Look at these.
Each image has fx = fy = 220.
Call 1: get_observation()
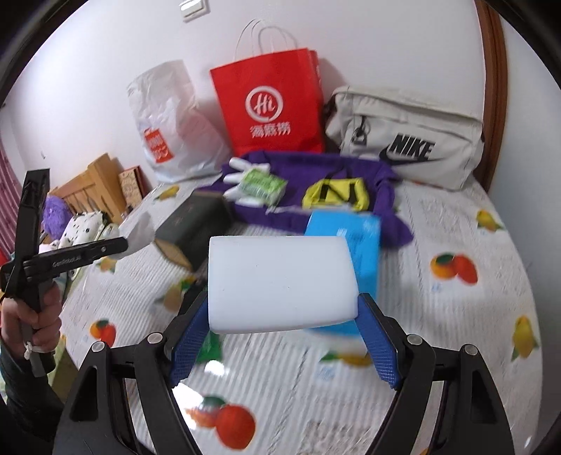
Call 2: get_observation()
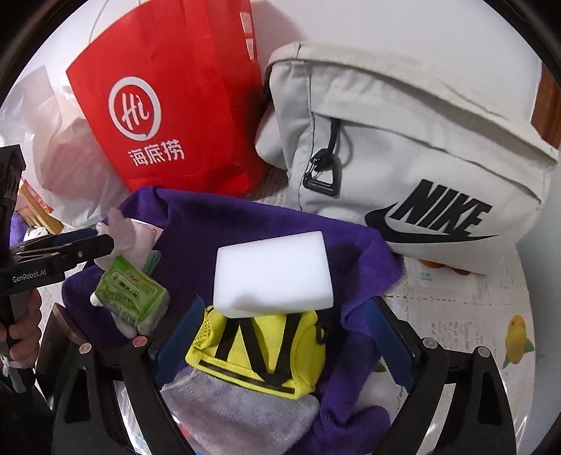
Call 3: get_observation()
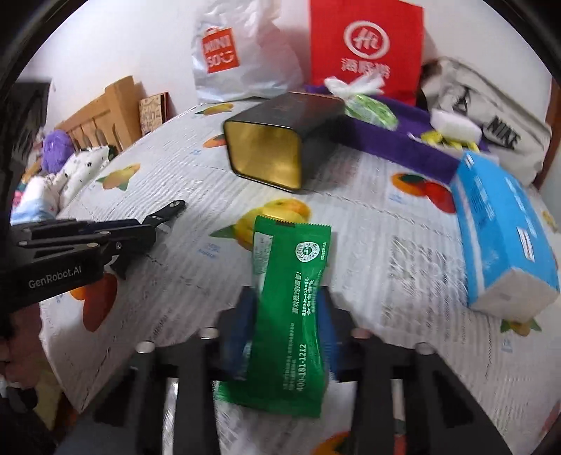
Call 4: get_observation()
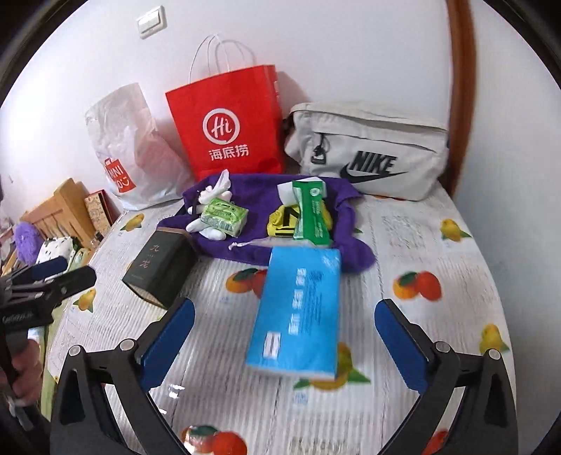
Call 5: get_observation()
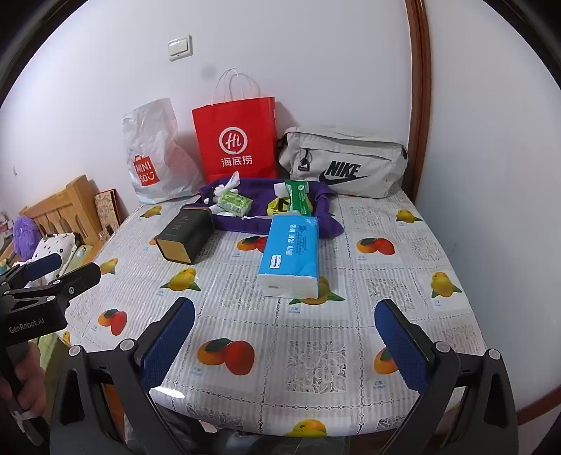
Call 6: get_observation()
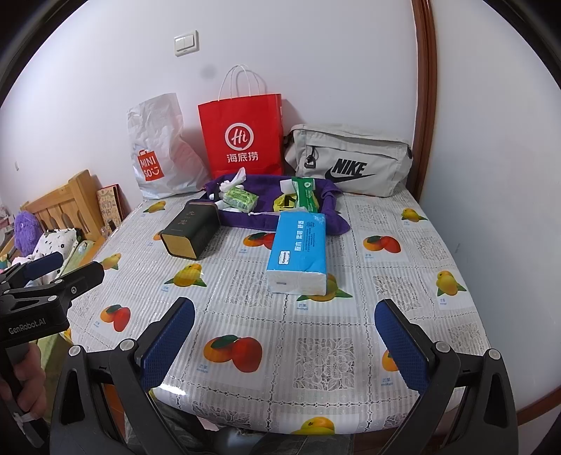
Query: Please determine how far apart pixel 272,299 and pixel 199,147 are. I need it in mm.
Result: 627
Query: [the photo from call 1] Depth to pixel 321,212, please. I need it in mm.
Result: 266
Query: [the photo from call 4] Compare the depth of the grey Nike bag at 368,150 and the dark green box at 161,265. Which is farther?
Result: grey Nike bag
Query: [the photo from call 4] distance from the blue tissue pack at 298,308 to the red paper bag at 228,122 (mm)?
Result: 390
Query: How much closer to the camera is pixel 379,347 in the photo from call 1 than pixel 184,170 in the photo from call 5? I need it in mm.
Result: 511
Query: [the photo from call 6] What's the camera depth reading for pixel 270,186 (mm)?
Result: 620
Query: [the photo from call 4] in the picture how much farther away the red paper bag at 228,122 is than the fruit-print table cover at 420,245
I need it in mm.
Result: 77
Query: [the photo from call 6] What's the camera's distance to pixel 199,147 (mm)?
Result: 689
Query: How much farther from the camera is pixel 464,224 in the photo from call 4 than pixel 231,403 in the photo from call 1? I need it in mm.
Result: 171
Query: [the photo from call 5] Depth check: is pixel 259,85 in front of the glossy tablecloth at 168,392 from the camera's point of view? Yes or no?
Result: No.
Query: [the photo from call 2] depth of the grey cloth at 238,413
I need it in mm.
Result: 113
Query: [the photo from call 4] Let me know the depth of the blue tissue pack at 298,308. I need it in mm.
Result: 214
